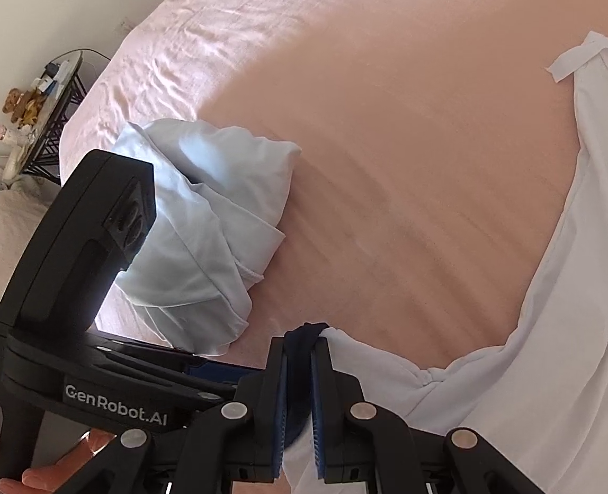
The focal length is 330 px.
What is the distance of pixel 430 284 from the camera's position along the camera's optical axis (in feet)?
0.588

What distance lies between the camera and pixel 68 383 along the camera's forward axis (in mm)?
75

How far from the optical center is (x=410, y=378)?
0.152 m

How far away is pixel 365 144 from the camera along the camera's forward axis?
0.225 m

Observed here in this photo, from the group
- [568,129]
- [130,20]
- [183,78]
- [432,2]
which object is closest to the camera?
[568,129]

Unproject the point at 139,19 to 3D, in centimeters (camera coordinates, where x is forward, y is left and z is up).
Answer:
(135.0, 92.7, 130.8)

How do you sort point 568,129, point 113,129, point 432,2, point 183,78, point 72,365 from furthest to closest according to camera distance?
1. point 113,129
2. point 183,78
3. point 432,2
4. point 568,129
5. point 72,365

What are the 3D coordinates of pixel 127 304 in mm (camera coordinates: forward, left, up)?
(294, 180, -57)

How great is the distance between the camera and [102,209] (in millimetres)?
103

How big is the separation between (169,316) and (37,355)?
13.5 cm

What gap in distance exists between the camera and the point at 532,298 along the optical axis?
14.5 centimetres

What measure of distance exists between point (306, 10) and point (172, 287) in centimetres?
33.1

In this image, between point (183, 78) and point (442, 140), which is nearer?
point (442, 140)

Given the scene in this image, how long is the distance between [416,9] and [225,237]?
0.279 meters

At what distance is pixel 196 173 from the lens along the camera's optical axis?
22.0cm

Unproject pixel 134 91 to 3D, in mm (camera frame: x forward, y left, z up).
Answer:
(437, 274, 257)

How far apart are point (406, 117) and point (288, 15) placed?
0.750 feet

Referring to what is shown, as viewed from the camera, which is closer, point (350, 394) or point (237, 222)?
point (350, 394)

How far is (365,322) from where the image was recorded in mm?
190

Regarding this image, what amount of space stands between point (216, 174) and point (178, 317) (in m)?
0.100

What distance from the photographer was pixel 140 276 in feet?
0.703

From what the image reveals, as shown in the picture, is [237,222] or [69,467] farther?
[237,222]

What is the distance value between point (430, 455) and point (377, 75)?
262 mm
